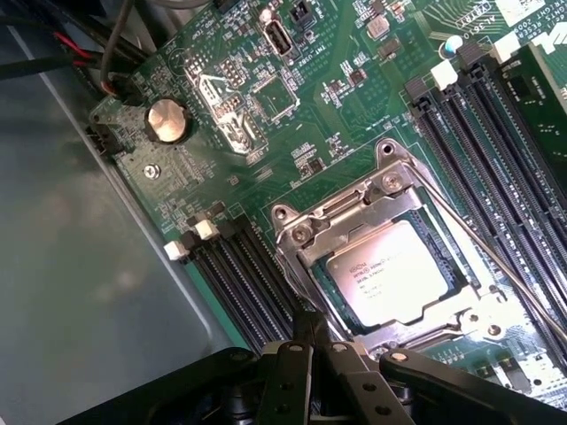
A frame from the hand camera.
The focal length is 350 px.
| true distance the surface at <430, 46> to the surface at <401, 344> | 131mm |
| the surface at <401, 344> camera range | 162mm |
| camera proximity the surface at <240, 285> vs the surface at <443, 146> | The surface at <443, 146> |
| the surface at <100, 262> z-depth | 148mm |
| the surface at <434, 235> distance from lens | 151mm |
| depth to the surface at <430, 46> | 139mm |
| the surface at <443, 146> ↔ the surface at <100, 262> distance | 152mm |
